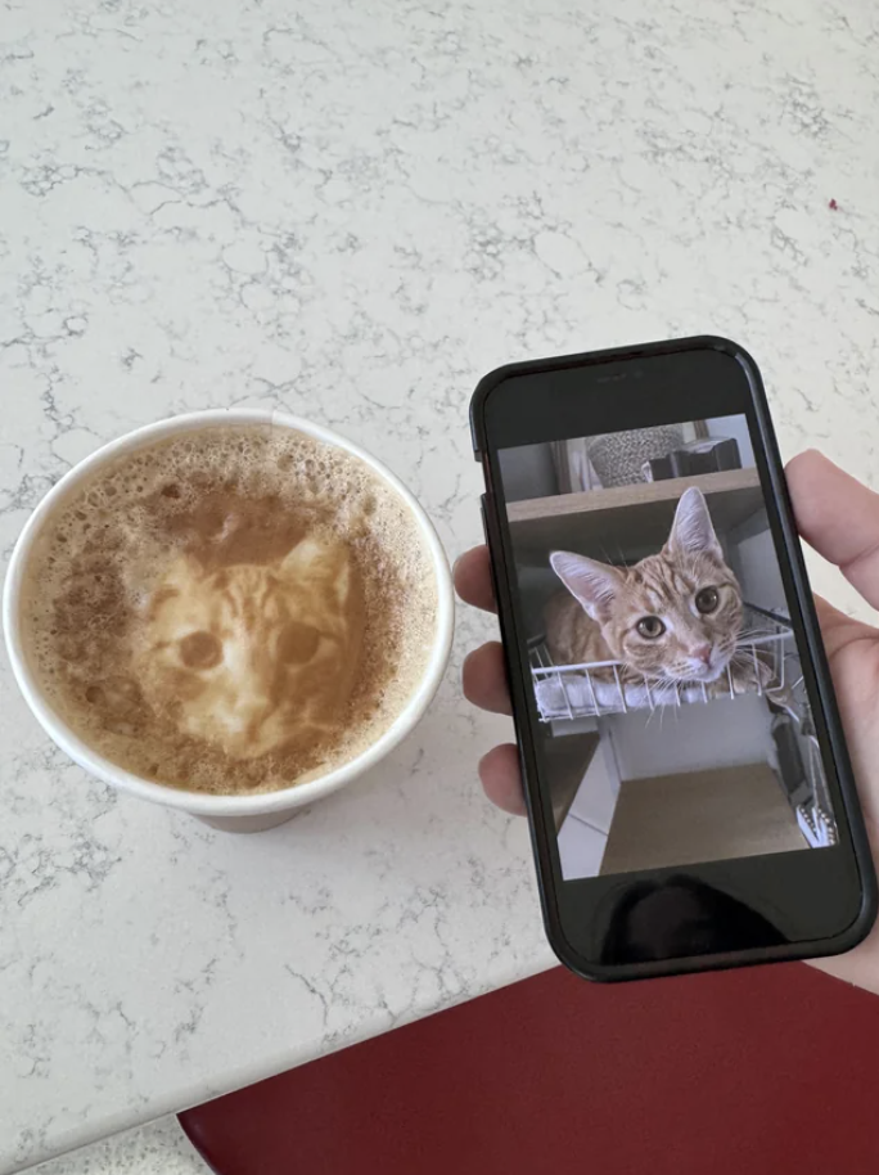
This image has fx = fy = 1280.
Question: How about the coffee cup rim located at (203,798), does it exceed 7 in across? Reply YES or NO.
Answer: NO

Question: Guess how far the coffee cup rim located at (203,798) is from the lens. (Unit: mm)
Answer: 249 mm

